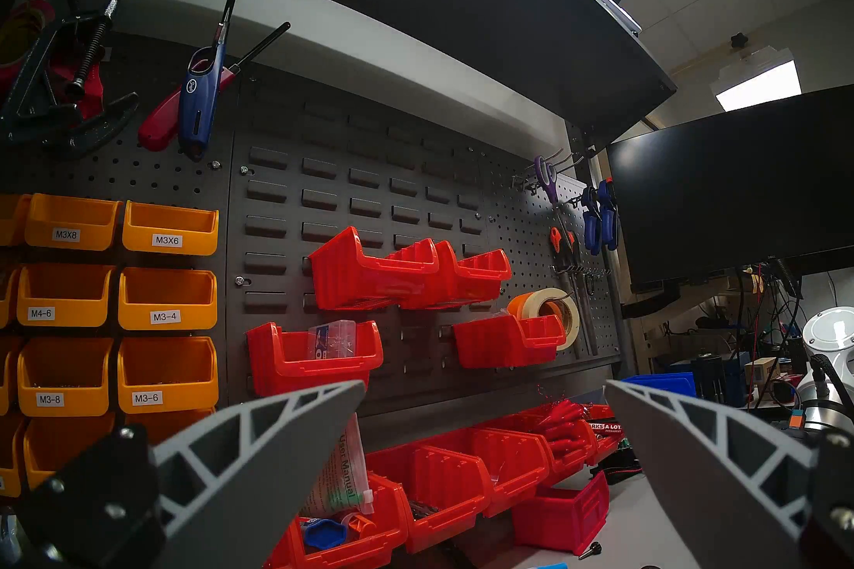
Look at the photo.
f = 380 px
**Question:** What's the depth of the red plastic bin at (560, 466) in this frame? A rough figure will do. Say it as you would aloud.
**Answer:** forty-eight centimetres

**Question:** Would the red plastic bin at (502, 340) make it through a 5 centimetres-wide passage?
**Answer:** nope

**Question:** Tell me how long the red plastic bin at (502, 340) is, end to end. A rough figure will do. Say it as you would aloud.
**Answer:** eighteen centimetres

